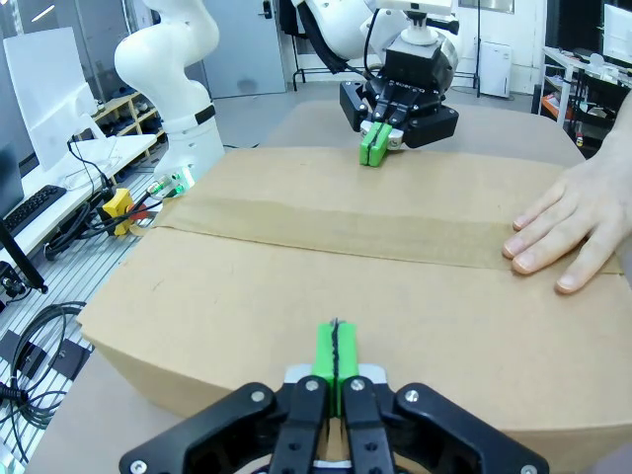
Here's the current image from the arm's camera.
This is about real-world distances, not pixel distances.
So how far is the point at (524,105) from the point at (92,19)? 4.032 meters
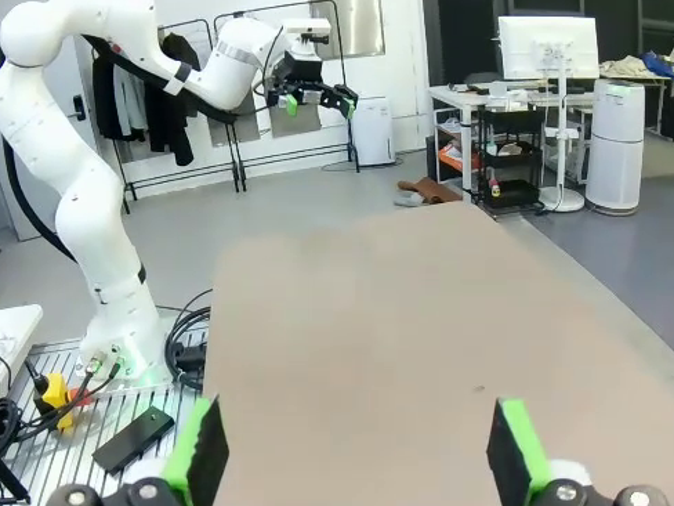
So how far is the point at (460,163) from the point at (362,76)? 1.350 meters
